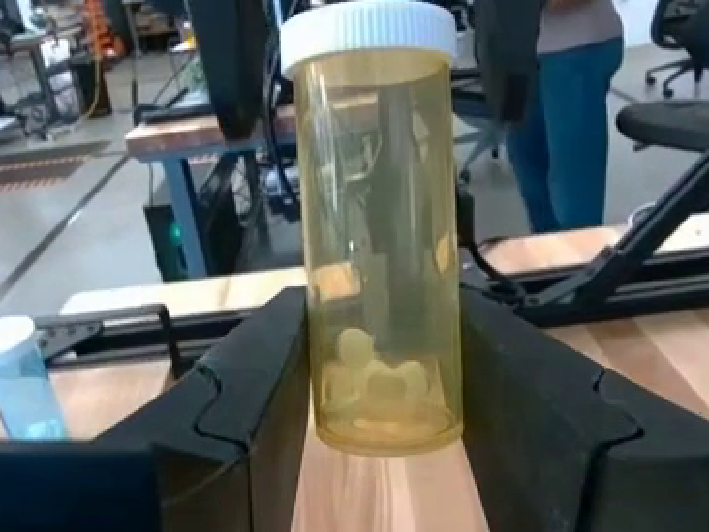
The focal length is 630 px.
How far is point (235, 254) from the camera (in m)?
2.248
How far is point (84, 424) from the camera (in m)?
0.291
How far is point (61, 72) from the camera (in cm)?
540.1
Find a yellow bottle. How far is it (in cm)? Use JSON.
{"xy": [376, 225], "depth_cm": 9.3}
